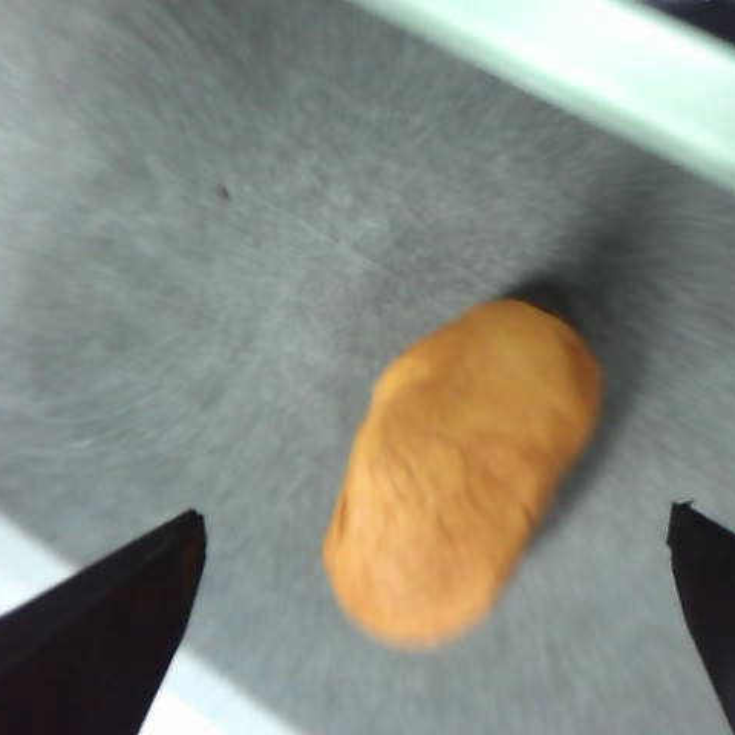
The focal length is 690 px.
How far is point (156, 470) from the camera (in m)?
0.231
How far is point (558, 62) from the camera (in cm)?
13.9
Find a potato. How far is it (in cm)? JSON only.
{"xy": [463, 467], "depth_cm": 15.5}
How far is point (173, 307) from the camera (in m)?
0.224
